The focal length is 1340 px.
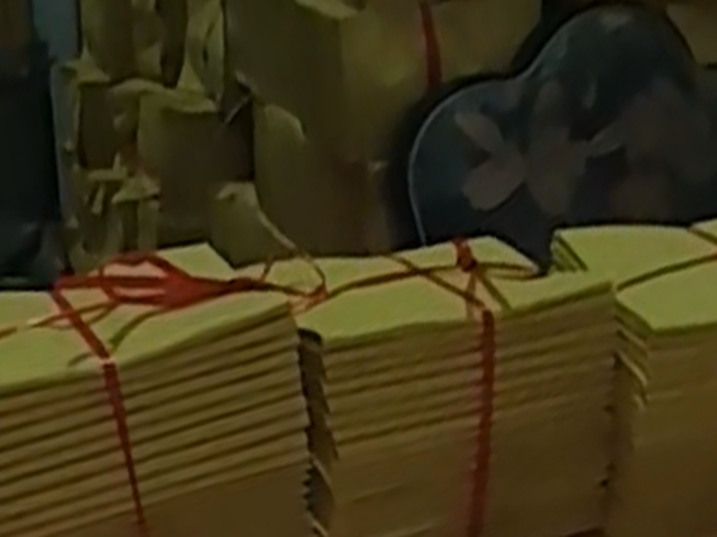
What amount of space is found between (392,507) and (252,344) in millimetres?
109

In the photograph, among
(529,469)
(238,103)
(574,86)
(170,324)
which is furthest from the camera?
(238,103)

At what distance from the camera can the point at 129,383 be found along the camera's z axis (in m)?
0.556

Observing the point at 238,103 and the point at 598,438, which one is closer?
the point at 598,438

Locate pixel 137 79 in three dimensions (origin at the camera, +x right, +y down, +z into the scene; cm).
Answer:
(-31.3, -26.8, 189.8)

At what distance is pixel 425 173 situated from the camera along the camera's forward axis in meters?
1.243

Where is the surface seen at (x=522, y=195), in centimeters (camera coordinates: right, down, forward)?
(15.8, -7.0, 130.4)

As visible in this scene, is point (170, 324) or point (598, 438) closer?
point (170, 324)

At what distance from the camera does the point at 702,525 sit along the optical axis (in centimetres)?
68.2

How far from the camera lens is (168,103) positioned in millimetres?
1690

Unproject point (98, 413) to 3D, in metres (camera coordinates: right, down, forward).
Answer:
(-0.108, 0.060, 0.550)

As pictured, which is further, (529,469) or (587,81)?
(587,81)

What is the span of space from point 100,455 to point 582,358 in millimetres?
233

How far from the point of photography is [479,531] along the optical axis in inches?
25.16

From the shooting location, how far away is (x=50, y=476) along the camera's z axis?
1.812 ft

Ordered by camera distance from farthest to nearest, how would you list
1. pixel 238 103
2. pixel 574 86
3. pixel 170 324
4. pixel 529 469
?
pixel 238 103
pixel 574 86
pixel 529 469
pixel 170 324

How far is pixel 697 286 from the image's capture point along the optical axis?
0.666 metres

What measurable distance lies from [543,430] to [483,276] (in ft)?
0.261

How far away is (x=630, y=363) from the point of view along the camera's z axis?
0.646m

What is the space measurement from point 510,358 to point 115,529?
7.74 inches

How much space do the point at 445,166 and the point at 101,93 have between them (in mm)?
909

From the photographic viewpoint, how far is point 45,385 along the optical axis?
1.770 feet

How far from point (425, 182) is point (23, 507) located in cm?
75.1
